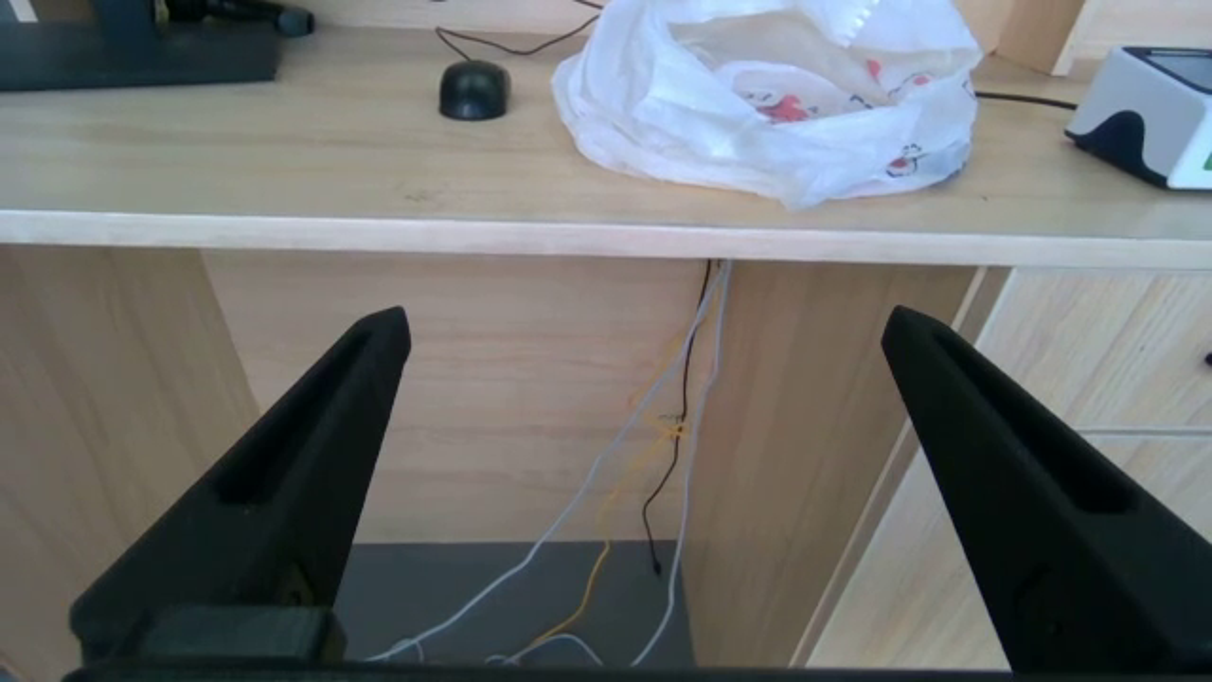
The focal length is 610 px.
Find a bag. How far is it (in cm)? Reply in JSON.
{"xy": [798, 101], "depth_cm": 47.4}
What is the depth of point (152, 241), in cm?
30.8
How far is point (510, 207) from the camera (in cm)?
33.2
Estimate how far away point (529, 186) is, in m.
0.35
